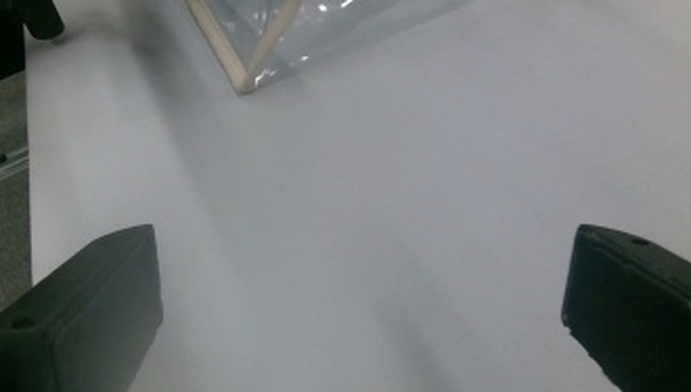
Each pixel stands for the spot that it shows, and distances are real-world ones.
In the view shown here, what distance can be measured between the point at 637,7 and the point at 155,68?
0.294m

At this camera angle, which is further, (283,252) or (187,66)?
(187,66)

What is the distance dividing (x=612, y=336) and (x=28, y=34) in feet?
1.373

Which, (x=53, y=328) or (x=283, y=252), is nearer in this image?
(x=53, y=328)

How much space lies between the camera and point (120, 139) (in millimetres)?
263

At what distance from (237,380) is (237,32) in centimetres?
22.8

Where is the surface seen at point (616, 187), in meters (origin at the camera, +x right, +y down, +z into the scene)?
(0.118, -0.003, 0.204)

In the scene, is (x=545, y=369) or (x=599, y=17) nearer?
(x=545, y=369)

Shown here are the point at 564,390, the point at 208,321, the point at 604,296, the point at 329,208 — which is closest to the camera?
the point at 604,296

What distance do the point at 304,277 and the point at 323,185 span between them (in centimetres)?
5.0

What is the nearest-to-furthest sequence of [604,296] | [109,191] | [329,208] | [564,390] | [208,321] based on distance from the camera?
[604,296]
[564,390]
[208,321]
[329,208]
[109,191]

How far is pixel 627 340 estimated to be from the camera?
80mm

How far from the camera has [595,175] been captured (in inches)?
8.23

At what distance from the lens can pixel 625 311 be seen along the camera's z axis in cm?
8.0

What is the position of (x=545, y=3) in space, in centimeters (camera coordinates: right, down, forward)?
(12.0, -11.6, 28.5)

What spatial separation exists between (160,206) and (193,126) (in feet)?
0.182

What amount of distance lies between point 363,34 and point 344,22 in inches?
0.77

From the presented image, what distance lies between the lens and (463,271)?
189 millimetres

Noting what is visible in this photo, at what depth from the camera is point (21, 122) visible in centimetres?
137.8

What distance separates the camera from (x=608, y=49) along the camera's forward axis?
0.838ft

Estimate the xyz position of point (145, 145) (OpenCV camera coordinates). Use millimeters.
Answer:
(-116, -29, 257)

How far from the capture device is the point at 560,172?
8.30 inches

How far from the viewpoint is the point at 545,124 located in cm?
22.9
